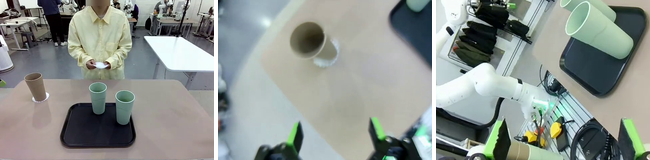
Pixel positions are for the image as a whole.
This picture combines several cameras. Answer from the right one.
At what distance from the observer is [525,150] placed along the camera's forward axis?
2.343 feet

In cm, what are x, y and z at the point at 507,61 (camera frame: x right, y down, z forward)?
(-78.1, -39.7, 446.9)

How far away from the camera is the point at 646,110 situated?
1.241 ft

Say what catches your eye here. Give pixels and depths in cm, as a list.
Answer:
- mint cups (600, 35): 42.7 cm
- tray (603, 72): 54.4 cm

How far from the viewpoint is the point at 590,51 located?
63.0 cm

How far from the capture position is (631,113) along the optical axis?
0.412 m

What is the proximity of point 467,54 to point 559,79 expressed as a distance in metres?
3.494

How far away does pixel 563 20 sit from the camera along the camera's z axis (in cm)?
92.1

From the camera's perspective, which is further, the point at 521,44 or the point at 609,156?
the point at 521,44

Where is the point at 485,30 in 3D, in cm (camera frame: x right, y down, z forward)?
(-115.1, -96.5, 385.2)

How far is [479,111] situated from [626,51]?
440.4 cm

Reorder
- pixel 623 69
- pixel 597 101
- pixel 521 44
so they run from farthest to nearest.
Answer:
pixel 521 44 → pixel 597 101 → pixel 623 69

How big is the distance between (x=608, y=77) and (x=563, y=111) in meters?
0.430

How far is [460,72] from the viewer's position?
421.4cm

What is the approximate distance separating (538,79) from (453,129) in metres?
3.260

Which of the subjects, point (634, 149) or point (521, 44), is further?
point (521, 44)

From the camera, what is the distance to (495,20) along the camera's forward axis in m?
3.857

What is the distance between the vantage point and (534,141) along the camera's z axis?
0.938 metres
